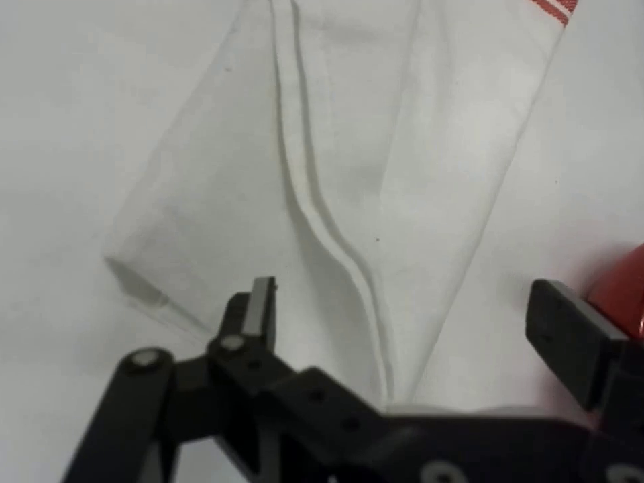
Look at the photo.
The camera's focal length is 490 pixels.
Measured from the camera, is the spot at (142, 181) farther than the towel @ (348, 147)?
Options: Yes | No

No

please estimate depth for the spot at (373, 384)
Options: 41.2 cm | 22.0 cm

22.0 cm

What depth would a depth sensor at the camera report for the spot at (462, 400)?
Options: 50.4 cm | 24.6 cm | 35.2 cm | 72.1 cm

24.6 cm

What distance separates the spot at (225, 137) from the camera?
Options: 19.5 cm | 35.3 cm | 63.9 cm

19.5 cm

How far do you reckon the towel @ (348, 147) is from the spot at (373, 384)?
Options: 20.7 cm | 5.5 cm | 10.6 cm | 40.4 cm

10.6 cm

